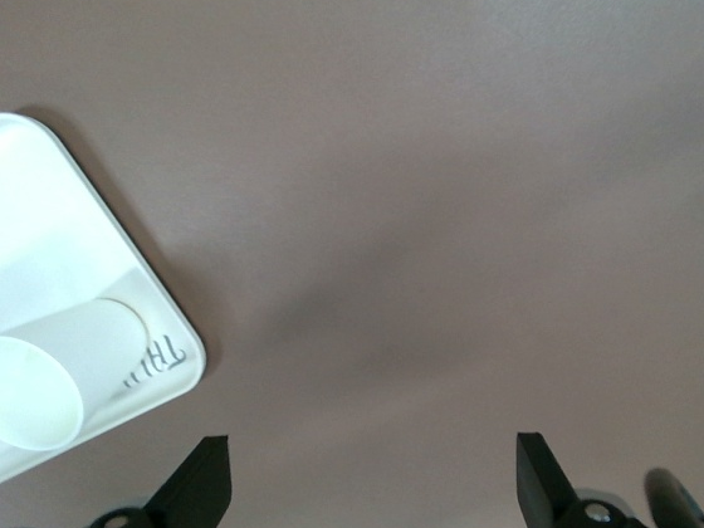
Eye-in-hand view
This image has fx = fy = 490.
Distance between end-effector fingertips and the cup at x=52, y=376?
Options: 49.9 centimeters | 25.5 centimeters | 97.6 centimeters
25.5 centimeters
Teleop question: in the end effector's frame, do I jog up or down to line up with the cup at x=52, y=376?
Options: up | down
down
